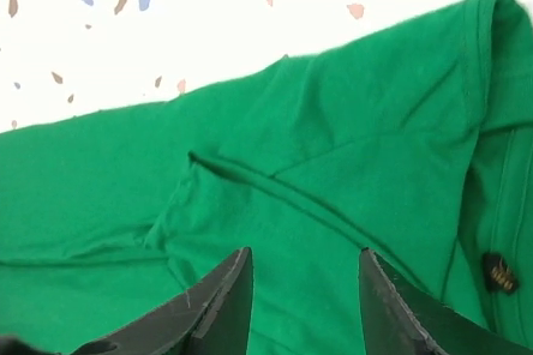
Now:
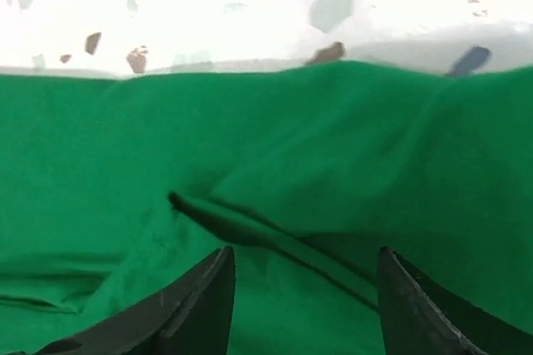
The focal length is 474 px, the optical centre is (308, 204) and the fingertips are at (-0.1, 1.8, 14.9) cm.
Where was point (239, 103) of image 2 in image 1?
[229, 96]
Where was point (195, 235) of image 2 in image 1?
[203, 175]
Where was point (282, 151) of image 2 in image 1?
[249, 116]
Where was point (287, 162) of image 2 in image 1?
[252, 122]
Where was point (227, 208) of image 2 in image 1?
[225, 160]
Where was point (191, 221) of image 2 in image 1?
[201, 166]
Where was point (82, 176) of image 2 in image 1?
[148, 159]
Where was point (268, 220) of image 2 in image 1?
[248, 164]
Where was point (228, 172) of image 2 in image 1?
[225, 139]
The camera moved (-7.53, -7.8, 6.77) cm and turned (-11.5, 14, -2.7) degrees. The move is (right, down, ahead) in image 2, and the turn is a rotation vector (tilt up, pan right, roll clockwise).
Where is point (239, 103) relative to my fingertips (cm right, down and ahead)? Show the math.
Same point in image 1: (229, 96)
Lens distortion: small
With the camera's turn undone = (229, 96) rotated by (11.5, -14, 2.7) degrees = (99, -31)
Shift in x = 99 - 239 = -140 px
Pixels from centre = 99 - 308 = -209 px
Depth = (focal length · move right - pixels from centre · move ahead) / shift = (474 · (-7.53) - (-209) · 6.77) / (-140) = (-3569.22 - (-1414.93)) / (-140) = -2154.29 / (-140) = 15.4 cm
Right of the camera = (x - centre x) · depth / focal length = (239 - 308) · 15.4 / 474 = -2.2 cm
Down from the camera = (y - centre y) · depth / focal length = (103 - 204) · 15.4 / 474 = -3.3 cm
Offset = (right, down, depth) - fingertips = (-2.2, -3.3, 15.4) - (-0.1, 1.8, 14.9) = (-2.1, -5.1, 0.5) cm
Between the fingers? no
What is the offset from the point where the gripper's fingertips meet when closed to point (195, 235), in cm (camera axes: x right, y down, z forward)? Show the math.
Same point in image 1: (203, 175)
Lens distortion: small
With the camera's turn undone = (203, 175) rotated by (11.5, -14, 2.7) degrees = (69, 60)
Shift in y = 60 - 235 = -175 px
Pixels from centre = 60 - 204 = -144 px
Depth = (focal length · move down - pixels from centre · move ahead) / shift = (474 · (-7.8) - (-144) · 6.77) / (-175) = (-3697.2 - (-974.88)) / (-175) = -2722.32 / (-175) = 15.6 cm
Right of the camera = (x - centre x) · depth / focal length = (195 - 308) · 15.6 / 474 = -3.7 cm
Down from the camera = (y - centre y) · depth / focal length = (235 - 204) · 15.6 / 474 = 1.0 cm
Offset = (right, down, depth) - fingertips = (-3.7, 1.0, 15.6) - (-0.1, 1.8, 14.9) = (-3.6, -0.8, 0.7) cm
Between the fingers? maybe
